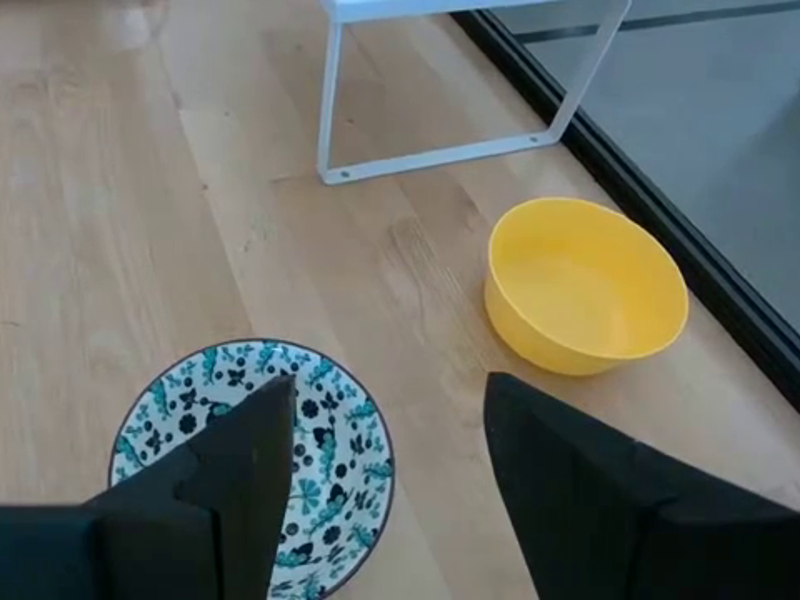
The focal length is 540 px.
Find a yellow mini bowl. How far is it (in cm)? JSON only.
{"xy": [585, 290], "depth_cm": 36.5}
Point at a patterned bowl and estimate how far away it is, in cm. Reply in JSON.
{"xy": [344, 457], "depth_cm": 26.5}
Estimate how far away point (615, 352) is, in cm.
33.8
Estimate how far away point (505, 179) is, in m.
0.43
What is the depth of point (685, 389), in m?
0.33
